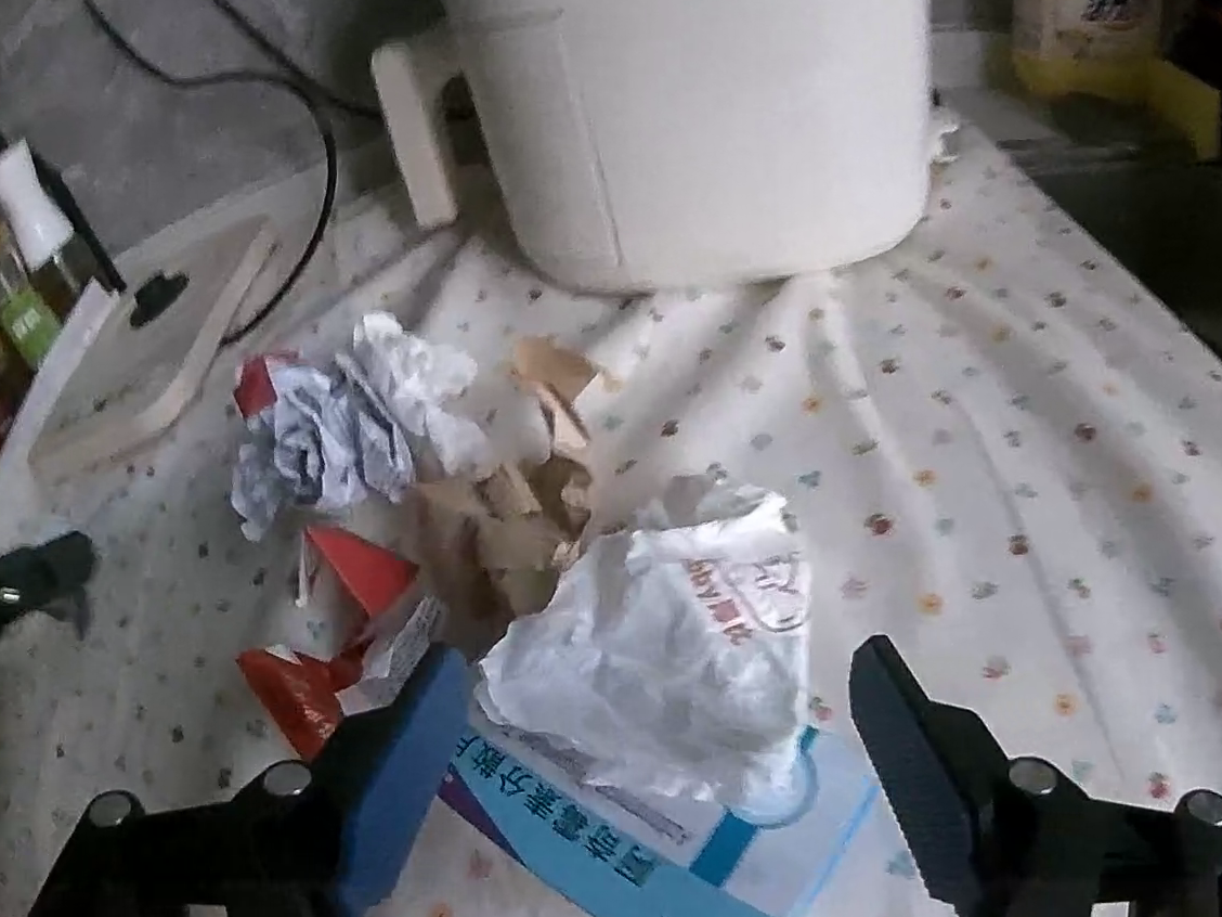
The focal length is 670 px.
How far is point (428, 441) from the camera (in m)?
0.208
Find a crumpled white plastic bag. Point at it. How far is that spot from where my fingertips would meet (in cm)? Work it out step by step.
Where the fingertips would meet: at (660, 655), depth ≈ 12.9 cm
Crumpled white plastic bag: at (677, 650), depth ≈ 15.1 cm
Forward = object depth − fingertip depth = 15.1 − 12.9 = 2.2 cm
Right of the fingertips ≈ 0.4 cm
Down from the fingertips ≈ 0.5 cm
Total distance = √(forward² + right² + down²) = √(2.2² + 0.4² + 0.5²) = 2.3 cm
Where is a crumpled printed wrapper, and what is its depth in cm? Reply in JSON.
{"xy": [352, 423], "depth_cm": 20.4}
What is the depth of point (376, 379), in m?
0.213
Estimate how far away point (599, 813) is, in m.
0.135
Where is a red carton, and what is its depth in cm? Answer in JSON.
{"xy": [309, 683], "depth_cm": 16.4}
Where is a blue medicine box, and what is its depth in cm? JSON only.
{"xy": [655, 867], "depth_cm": 12.5}
